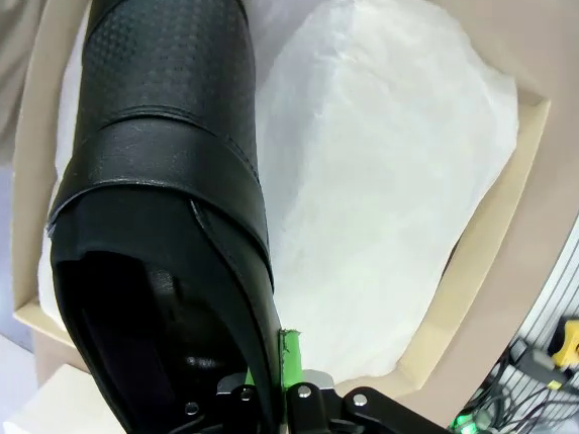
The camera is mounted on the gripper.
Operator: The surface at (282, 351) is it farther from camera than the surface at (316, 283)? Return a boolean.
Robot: False
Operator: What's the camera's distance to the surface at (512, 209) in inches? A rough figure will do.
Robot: From where the picture was taken, the surface at (512, 209) is about 12 inches away.
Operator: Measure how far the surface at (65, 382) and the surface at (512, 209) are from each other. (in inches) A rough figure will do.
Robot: The distance separating the surface at (65, 382) and the surface at (512, 209) is roughly 22 inches.
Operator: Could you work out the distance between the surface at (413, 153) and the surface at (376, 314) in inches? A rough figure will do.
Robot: Between the surface at (413, 153) and the surface at (376, 314), the distance is 6 inches.
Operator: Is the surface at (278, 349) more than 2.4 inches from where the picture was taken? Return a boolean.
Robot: True
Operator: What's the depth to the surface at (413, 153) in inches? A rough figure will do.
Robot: From the viewpoint of this photo, the surface at (413, 153) is 10 inches away.
